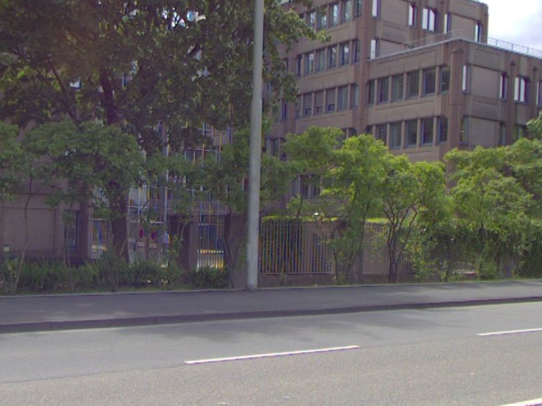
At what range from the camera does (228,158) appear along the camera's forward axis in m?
18.4

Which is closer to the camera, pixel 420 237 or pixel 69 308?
pixel 69 308

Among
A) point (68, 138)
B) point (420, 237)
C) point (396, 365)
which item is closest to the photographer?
point (396, 365)

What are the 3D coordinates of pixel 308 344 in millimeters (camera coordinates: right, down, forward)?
(505, 1888, 9778)

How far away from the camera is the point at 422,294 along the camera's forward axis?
1723 cm

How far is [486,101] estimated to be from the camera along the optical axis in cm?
4704

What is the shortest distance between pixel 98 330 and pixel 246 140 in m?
7.87

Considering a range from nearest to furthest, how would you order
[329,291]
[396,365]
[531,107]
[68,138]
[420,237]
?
1. [396,365]
2. [68,138]
3. [329,291]
4. [420,237]
5. [531,107]

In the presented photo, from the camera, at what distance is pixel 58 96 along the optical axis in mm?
17458

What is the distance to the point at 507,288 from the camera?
19836 mm

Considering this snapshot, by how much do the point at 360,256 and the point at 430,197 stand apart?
4.17 metres

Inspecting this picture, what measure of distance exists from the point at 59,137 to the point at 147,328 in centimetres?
576

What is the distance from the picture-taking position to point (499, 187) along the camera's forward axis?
89.9ft

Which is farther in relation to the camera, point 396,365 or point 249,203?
point 249,203

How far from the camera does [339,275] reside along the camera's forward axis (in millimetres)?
21374

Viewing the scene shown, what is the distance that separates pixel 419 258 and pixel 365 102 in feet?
89.5

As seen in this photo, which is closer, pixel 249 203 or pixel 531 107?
pixel 249 203

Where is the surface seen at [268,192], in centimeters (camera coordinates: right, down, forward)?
(-14, -30, 2061)

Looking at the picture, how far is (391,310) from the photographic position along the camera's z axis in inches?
579

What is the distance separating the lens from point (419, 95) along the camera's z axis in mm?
46512

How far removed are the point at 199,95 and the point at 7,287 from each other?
24.6 ft

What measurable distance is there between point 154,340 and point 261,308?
4286 millimetres

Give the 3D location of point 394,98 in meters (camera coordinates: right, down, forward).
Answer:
(7.77, -6.50, 47.99)
